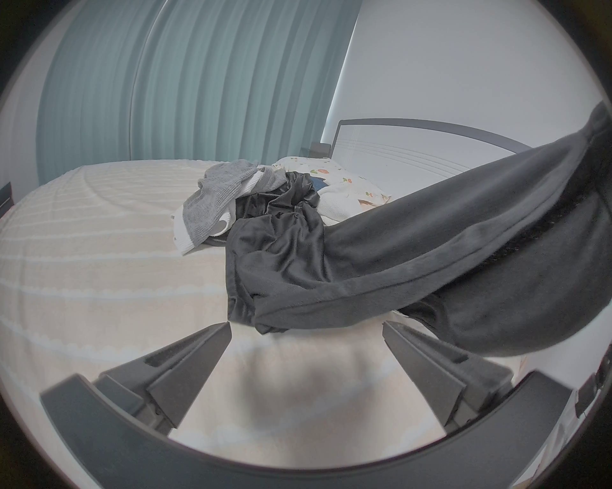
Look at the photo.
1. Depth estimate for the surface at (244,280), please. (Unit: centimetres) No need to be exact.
roughly 18 centimetres
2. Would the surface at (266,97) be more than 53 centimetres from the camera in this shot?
yes
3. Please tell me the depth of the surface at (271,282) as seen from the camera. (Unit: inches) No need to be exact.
roughly 7 inches
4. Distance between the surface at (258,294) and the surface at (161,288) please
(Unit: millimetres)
roughly 125 millimetres
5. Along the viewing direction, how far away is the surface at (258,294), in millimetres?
roughly 176 millimetres
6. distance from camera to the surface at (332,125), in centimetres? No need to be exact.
roughly 121 centimetres
